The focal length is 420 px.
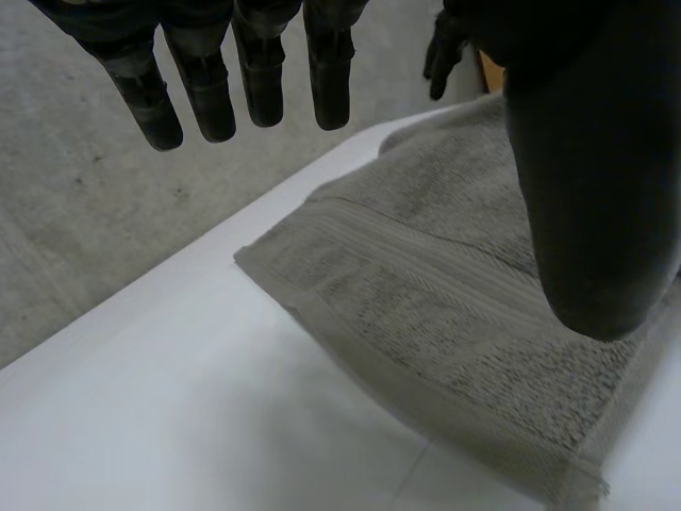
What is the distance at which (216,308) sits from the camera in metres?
0.412

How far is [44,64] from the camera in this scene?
1.712ft

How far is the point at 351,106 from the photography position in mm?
895

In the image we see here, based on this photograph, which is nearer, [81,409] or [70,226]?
[81,409]

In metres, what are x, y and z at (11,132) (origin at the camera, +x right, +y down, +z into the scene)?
(-0.401, -0.154, 0.502)

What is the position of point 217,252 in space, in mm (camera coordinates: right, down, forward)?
(-169, -8, 571)

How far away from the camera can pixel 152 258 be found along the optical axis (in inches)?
24.50

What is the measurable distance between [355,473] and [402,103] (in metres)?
0.954

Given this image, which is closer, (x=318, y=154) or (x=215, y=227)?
(x=215, y=227)

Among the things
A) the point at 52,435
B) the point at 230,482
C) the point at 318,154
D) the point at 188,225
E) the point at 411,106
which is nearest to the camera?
the point at 230,482

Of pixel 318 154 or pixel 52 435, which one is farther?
pixel 318 154

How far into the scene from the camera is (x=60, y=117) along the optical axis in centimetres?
53.5

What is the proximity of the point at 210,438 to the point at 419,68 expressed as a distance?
1.023 metres

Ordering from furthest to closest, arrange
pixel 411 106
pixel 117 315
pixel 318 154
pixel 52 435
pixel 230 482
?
pixel 411 106
pixel 318 154
pixel 117 315
pixel 52 435
pixel 230 482

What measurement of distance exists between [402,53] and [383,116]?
17.6 centimetres

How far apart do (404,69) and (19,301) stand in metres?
0.900

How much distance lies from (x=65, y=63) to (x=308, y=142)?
0.406 meters

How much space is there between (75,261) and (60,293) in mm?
45

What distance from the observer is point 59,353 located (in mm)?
466

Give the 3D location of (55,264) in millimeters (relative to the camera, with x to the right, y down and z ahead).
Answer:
(-372, 7, 539)

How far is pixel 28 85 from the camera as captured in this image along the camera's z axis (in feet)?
1.679

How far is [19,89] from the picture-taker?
506 millimetres

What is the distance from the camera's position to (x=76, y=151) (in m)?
0.550
